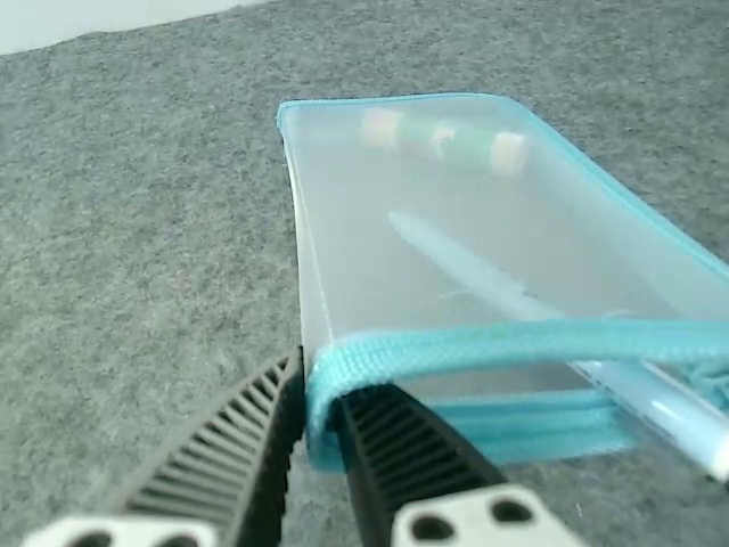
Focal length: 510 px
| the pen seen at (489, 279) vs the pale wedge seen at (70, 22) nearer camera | pen |
